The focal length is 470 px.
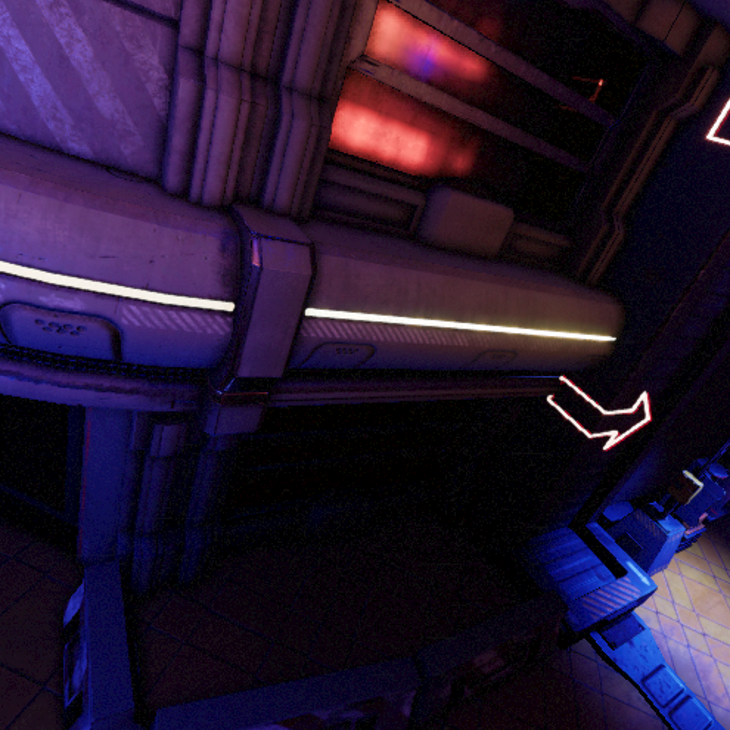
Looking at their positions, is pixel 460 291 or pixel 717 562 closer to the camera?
pixel 460 291

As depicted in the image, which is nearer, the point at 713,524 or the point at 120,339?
the point at 120,339

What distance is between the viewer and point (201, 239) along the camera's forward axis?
10.4 feet

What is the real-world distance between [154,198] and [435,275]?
7.48 ft

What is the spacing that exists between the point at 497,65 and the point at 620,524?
8.40m

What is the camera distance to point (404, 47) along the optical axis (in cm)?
402

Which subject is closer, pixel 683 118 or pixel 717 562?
pixel 683 118

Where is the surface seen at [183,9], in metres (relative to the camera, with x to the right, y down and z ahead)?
(-1.11, -2.22, 3.05)

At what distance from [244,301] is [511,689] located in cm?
608

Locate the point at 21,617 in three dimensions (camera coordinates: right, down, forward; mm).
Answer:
(-3549, 2624, 5264)

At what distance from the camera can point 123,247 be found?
2983mm

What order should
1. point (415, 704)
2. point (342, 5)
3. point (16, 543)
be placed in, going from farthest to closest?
1. point (16, 543)
2. point (415, 704)
3. point (342, 5)

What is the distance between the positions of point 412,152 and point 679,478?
7576mm

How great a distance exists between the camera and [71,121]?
336cm

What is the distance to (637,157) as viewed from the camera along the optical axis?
549cm

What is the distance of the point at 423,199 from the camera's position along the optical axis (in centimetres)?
467

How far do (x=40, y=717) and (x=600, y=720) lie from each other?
643cm

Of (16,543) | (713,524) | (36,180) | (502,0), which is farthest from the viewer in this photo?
(713,524)

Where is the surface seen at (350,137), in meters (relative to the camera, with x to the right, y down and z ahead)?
(-0.11, -2.05, 4.27)

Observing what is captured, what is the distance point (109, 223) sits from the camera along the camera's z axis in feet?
9.71

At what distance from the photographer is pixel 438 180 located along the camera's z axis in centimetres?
482

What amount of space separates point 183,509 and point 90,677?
68.1 inches

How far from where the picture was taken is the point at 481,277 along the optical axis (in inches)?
180
